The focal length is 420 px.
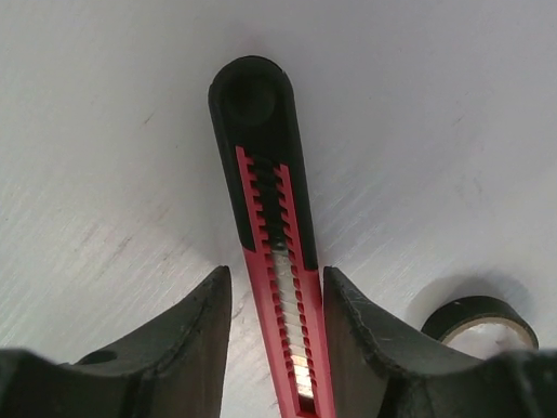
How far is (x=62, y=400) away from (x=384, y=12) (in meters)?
0.13

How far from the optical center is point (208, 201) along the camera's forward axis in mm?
146

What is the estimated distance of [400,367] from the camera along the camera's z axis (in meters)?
0.06

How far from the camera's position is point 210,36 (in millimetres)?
130

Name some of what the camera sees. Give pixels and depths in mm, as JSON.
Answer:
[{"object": "red-and-black cutter", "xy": [268, 184], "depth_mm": 130}]

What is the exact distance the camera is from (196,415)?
0.279 feet

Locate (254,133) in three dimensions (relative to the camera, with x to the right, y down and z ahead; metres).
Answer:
(-0.007, -0.022, 0.123)

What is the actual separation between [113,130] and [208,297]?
6.6cm

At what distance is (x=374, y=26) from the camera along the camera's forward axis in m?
0.13

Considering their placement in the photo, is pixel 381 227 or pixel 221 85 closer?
pixel 221 85

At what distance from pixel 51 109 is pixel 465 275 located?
15.6 centimetres

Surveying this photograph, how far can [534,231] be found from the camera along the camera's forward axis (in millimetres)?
152

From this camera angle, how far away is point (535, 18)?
0.13 m

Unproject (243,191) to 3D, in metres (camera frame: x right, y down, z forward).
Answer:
(-0.011, -0.005, 0.130)

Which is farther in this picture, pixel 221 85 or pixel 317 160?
pixel 317 160

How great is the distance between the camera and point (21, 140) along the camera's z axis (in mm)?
139
